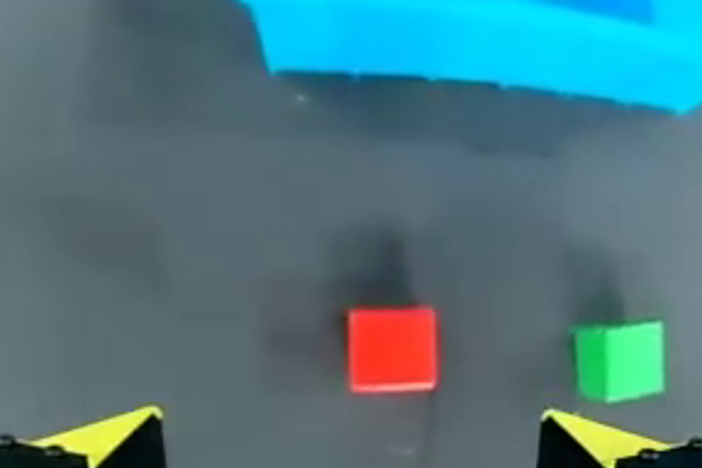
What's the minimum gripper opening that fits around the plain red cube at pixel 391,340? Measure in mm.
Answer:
31
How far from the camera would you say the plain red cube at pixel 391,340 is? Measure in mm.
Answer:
179
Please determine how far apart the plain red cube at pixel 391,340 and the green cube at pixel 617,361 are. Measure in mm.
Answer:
95
